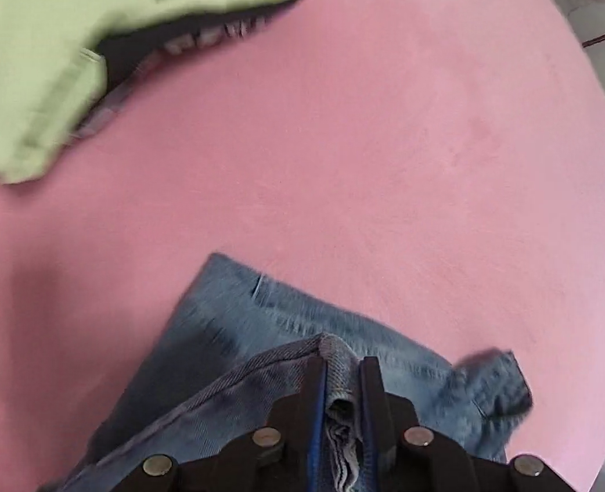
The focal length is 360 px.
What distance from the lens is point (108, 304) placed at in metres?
0.237

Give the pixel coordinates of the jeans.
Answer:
[252,351]

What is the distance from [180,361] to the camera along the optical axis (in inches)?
9.59

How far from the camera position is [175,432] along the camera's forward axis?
0.206 metres

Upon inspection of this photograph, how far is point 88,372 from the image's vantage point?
0.733 feet

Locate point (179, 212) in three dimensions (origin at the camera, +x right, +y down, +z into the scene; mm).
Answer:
(-97, -27, 267)

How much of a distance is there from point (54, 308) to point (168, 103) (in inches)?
7.27

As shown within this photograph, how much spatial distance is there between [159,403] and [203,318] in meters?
0.073

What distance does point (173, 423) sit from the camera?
20.8 centimetres

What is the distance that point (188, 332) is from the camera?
252 mm

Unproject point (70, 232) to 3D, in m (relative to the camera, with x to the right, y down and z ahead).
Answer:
(-0.178, -0.015, 0.231)

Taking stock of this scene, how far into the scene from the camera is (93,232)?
23.8cm

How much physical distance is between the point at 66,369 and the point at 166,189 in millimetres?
160

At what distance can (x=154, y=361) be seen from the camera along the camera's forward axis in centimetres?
23.9

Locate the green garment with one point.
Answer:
(38,26)

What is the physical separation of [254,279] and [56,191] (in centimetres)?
17.9
